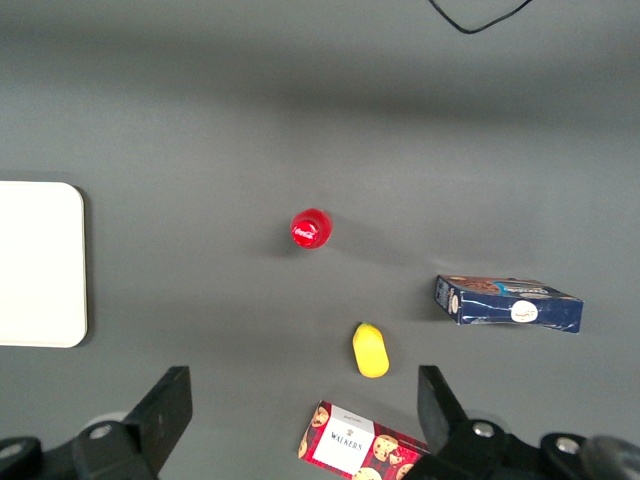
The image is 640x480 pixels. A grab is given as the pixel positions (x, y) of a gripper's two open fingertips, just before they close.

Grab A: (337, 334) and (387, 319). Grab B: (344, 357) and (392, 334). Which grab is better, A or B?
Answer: B

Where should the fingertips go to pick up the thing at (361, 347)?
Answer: [[348, 353], [389, 343]]

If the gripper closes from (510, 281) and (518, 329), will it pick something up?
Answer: Yes

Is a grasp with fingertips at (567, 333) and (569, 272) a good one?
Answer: No

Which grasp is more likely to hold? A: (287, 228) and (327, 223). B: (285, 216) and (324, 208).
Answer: A

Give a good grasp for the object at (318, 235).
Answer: [[286, 232], [330, 225]]

